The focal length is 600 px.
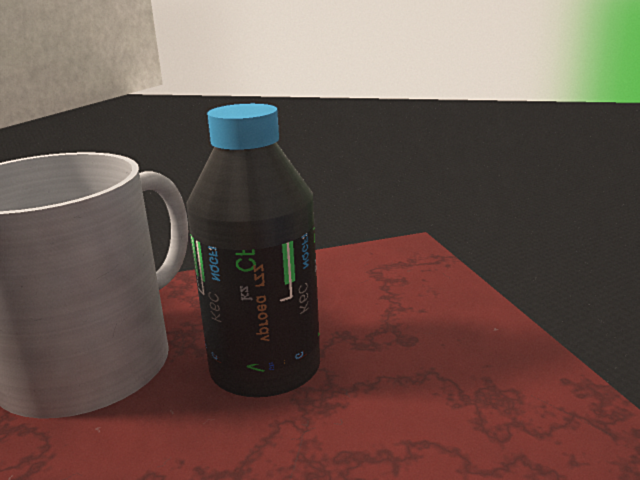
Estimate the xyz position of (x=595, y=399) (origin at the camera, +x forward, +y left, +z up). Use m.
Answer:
(0.275, -0.127, -0.073)

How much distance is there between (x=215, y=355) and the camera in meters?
0.286

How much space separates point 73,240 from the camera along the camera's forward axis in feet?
0.818

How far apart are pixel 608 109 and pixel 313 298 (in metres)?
4.188

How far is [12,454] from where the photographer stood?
257mm

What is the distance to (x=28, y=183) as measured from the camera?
31.2 cm

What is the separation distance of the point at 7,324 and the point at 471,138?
10.936 feet

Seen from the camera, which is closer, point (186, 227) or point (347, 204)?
point (186, 227)

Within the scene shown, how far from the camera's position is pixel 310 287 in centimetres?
28.0

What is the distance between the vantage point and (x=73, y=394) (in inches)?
10.79

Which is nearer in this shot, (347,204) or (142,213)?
(142,213)

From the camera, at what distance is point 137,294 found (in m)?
0.283

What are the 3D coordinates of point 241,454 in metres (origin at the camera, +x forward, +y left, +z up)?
(0.252, 0.033, -0.090)

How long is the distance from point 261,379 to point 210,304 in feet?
0.142

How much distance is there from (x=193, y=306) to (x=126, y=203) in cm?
11.5

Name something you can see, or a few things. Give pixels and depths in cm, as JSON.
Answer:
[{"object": "bottle", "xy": [254, 257], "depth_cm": 25.5}]

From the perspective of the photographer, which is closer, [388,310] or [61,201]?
[61,201]

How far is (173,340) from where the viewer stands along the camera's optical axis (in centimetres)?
33.3
